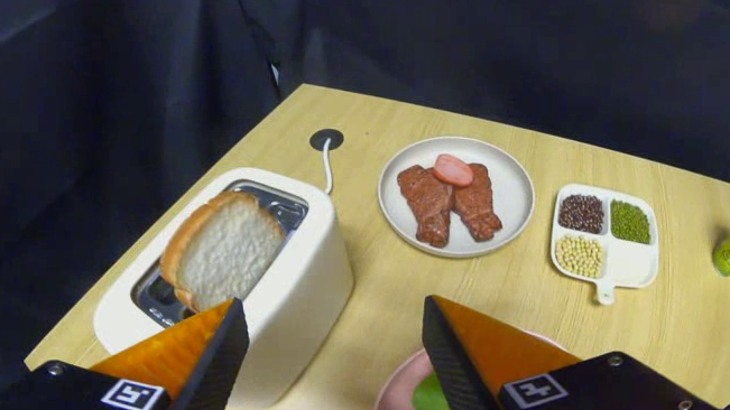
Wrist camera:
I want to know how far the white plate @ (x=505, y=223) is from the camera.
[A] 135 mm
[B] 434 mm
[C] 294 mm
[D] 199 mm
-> B
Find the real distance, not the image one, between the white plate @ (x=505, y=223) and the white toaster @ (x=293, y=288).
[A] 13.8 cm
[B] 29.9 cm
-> B
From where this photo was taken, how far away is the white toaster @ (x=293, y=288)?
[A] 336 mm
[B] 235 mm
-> B
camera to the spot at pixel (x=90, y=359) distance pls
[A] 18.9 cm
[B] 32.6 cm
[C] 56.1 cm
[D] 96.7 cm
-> B
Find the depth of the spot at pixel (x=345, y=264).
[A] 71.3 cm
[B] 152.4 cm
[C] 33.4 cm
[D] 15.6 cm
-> C
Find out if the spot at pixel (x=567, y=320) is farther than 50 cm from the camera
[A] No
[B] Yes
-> A
